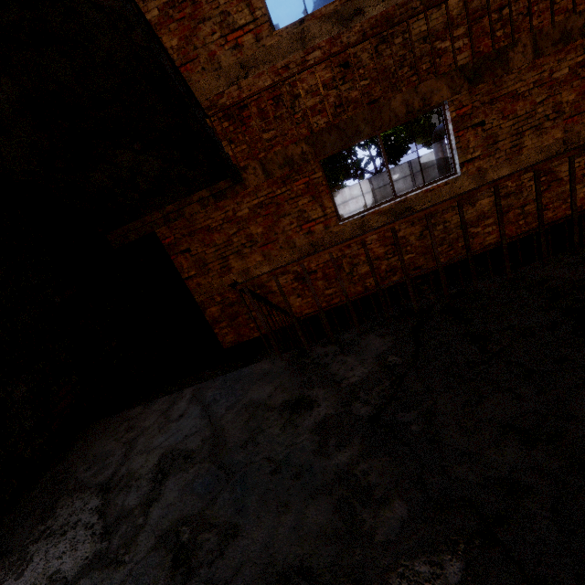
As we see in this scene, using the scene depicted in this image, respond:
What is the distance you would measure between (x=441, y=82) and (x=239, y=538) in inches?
210

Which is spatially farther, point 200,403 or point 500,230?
point 200,403

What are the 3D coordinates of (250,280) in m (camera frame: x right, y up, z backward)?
(-0.33, 0.10, -2.35)

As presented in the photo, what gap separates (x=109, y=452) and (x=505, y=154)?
7824 mm

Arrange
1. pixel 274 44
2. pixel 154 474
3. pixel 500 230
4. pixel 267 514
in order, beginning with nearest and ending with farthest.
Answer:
pixel 267 514 < pixel 154 474 < pixel 500 230 < pixel 274 44

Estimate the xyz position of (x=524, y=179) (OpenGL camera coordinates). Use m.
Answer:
(4.75, 2.31, -5.99)

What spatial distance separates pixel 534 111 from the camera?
5547 mm

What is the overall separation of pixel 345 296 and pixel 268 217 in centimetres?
421

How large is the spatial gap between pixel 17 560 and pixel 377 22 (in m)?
7.75

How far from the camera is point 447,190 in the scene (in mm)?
6051

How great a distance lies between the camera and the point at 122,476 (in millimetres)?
2139

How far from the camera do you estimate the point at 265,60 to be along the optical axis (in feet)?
17.0

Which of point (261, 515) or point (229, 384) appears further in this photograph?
point (229, 384)

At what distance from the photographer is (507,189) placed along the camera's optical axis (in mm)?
6062

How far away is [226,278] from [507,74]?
6.68m

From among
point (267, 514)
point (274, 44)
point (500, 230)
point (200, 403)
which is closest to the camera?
point (267, 514)

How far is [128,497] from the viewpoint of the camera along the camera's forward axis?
194 centimetres

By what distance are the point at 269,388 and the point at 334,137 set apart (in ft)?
11.9

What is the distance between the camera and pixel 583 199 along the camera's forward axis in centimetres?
616

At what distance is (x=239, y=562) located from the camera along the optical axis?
133 cm

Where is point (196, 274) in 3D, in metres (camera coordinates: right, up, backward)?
(-2.19, 0.40, -6.64)

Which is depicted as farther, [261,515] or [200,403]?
[200,403]

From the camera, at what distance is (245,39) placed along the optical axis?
5.08 metres
